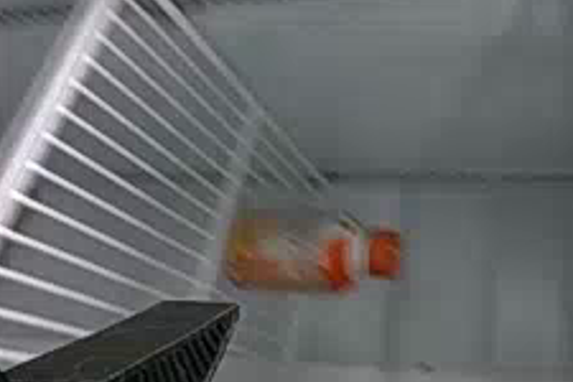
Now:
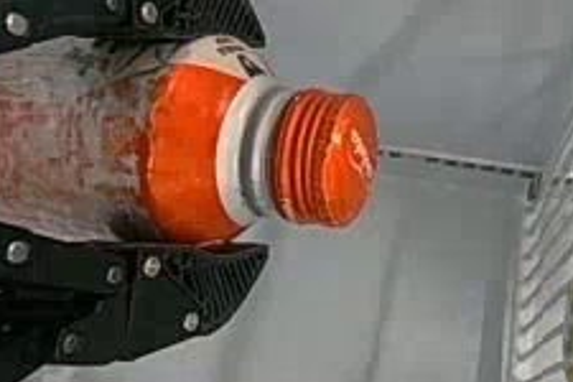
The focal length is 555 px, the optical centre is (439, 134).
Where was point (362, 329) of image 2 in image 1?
[476, 303]
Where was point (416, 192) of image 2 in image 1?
[500, 201]
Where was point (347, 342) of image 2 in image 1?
[466, 313]
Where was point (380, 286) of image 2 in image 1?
[484, 272]
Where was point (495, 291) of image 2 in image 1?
[568, 266]
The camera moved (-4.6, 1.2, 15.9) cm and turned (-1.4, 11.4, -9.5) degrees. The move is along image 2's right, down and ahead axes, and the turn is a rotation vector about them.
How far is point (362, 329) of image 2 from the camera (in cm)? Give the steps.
Same point in image 1: (476, 303)
Lens distortion: small
With the camera's turn undone = (476, 303) rotated by (1.4, -11.4, 9.5) degrees = (338, 285)
Shift in y = 285 - 329 = -44 px
Pixels from centre = 285 - 134 = 151 px
Depth = (focal length * move down - pixels from centre * move ahead) / shift = (555 * 1.2 - 151 * 15.9) / (-44) = (666 - 2400.9) / (-44) = -1734.9 / (-44) = 39.4 cm
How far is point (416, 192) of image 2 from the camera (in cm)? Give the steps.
Same point in image 1: (500, 201)
Lens distortion: small
With the camera's turn undone = (500, 201) rotated by (1.4, -11.4, 9.5) degrees = (379, 187)
Shift in x = 379 - 416 = -37 px
Pixels from centre = 379 - 439 = -60 px
Depth = (focal length * move right - pixels from centre * move ahead) / shift = (555 * (-4.6) - (-60) * 15.9) / (-37) = (-2553 - (-954)) / (-37) = -1599 / (-37) = 43.2 cm
